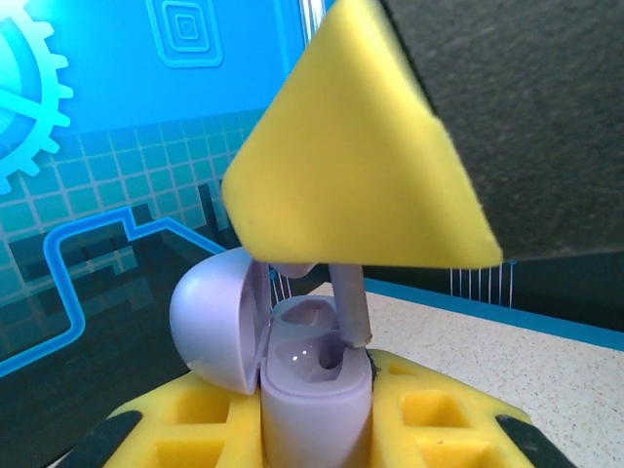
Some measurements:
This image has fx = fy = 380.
From the lens, pixel (53, 23) is about 18.0 inches away.
Between pixel (232, 389) and pixel (23, 117), the more distant from the lens is pixel (23, 117).
The z-distance from the camera to pixel (66, 232) is 19.2 inches.
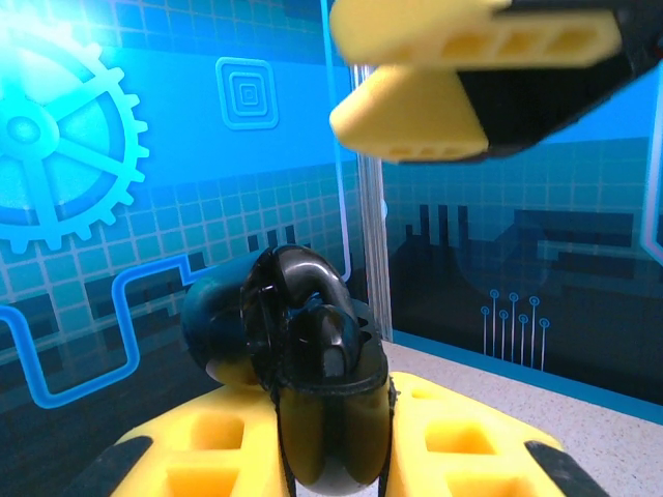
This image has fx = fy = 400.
From the lens, pixel (602, 163) is about 23.8 inches away.
Between pixel (610, 185) and pixel (65, 175), the more distant from the lens is pixel (610, 185).
The z-distance from the camera to pixel (186, 436) is 2.6 inches.
